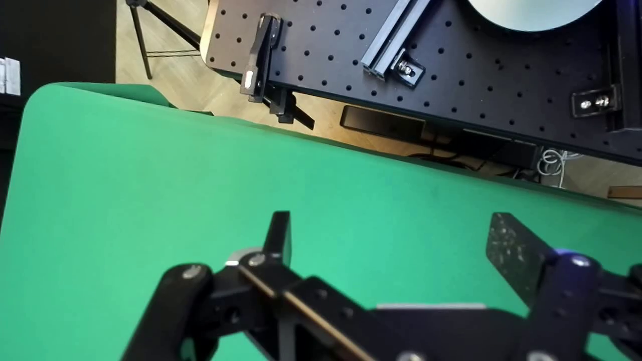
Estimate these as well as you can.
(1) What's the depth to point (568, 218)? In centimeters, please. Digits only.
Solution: 40.8
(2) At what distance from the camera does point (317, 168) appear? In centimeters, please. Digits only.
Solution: 47.1
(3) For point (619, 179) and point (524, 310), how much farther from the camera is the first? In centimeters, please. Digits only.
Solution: 66.8
